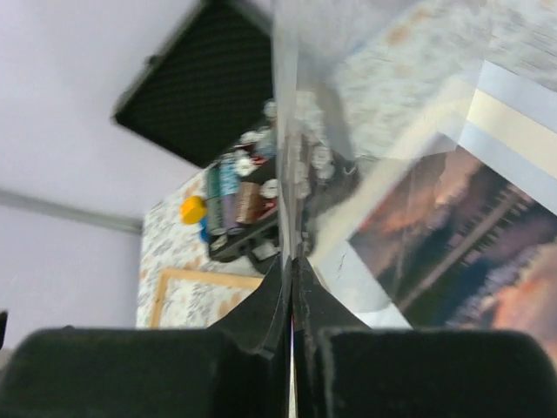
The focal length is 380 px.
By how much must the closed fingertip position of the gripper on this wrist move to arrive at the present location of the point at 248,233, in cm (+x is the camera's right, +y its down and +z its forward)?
(-5.6, 2.3, 50.3)

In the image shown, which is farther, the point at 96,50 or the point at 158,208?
the point at 158,208

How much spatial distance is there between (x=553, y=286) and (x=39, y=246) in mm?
1051

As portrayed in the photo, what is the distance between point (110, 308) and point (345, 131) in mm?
810

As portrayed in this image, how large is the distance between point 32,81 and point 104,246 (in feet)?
1.72

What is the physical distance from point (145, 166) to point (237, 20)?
481mm

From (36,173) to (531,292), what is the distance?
3.224ft

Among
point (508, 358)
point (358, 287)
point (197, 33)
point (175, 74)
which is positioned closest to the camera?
point (508, 358)

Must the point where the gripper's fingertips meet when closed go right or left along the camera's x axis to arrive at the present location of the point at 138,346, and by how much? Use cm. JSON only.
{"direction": "left", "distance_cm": 1.8}

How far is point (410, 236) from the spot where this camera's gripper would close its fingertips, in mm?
376

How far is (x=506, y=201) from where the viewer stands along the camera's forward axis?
1.347 feet

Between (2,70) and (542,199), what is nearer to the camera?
(542,199)

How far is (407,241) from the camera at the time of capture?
486 millimetres

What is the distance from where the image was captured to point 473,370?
0.098ft

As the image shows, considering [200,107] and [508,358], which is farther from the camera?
[200,107]

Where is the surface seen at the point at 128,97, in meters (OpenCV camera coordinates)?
(-0.257, -0.192, 0.658)

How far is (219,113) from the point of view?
0.70 metres

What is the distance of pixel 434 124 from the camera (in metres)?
0.50

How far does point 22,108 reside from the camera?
71.4cm

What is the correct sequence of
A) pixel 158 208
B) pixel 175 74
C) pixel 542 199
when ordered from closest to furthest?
pixel 542 199, pixel 175 74, pixel 158 208

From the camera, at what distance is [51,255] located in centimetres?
96.4

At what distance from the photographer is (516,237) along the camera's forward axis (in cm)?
39.3

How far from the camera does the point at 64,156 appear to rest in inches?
33.34

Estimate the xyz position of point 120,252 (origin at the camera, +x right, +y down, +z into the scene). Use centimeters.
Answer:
(-45.2, 12.4, 109.6)

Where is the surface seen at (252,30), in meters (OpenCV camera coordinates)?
(-0.038, -0.264, 0.561)

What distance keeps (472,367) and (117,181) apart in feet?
3.34

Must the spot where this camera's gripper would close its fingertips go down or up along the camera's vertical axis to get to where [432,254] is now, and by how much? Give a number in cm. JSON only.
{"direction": "down", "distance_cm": 3.7}
